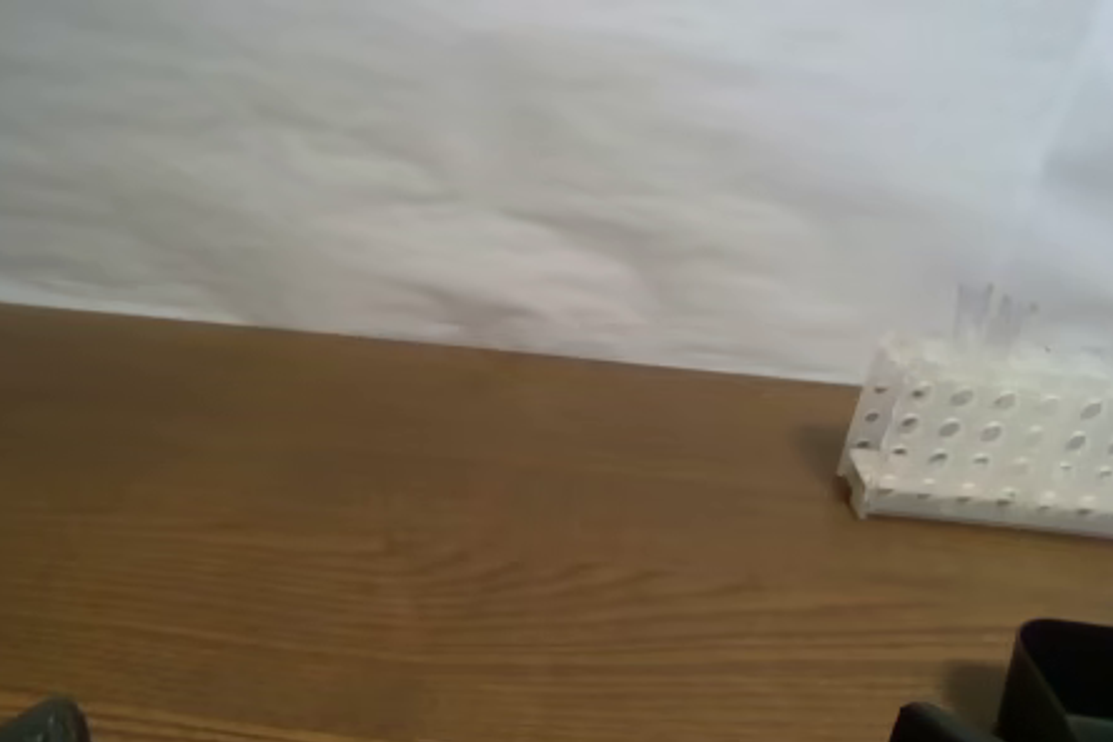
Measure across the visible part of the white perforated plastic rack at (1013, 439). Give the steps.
Actual size: about 9.4 cm
Edges: (1036, 527), (1053, 357)
Apparent size = sqrt((1053 - 1036)^2 + (527 - 357)^2) = 171 px
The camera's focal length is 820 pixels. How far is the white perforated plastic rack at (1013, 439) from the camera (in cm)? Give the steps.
Depth = focal length * actual size / apparent size = 820 * 9.4 / 171 = 45.1 cm
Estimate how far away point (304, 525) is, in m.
0.43
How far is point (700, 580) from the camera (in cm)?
40.7
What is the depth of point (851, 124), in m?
0.53
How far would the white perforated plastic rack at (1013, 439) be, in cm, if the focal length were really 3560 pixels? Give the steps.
Depth = focal length * actual size / apparent size = 3560 * 9.4 / 171 = 195.7 cm
